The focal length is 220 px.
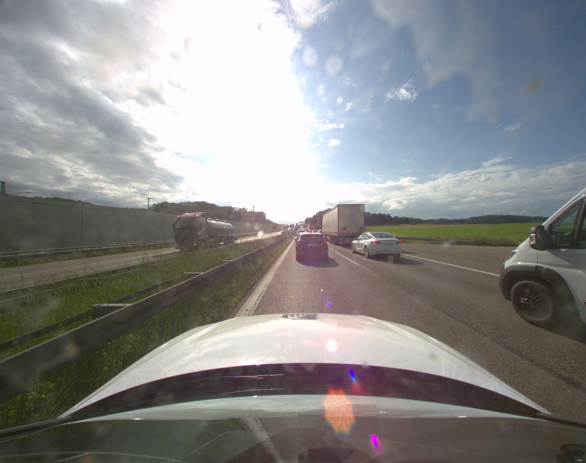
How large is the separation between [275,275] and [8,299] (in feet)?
18.5

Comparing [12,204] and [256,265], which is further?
[12,204]

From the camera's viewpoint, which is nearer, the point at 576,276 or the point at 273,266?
the point at 576,276

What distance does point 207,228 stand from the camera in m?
23.3

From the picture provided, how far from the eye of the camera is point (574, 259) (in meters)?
2.95

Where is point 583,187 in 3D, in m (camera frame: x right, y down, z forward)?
(3.66, -0.54, 2.81)

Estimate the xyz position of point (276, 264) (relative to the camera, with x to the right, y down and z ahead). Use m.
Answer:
(-0.94, 1.57, 10.06)

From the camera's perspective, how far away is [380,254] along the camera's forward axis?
11.5 meters

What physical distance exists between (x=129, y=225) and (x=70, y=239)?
8.30m

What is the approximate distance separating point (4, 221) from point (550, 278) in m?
32.1

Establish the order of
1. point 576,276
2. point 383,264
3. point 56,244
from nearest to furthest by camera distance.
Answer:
1. point 576,276
2. point 383,264
3. point 56,244

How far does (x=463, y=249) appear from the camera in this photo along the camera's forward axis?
16.9 m

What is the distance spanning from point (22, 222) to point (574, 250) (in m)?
32.9

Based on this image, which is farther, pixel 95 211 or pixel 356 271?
pixel 95 211

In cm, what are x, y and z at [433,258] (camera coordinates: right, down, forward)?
(722, 146, 1157)

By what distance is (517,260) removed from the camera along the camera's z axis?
3734 millimetres

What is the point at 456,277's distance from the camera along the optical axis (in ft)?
22.4

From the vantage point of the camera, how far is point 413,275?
23.7 ft

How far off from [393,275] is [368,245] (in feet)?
15.1

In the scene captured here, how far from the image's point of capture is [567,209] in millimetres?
3051

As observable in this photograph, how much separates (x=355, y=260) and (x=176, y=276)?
28.8 feet

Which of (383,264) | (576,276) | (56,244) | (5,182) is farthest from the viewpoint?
(5,182)

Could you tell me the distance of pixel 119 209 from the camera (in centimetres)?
3037
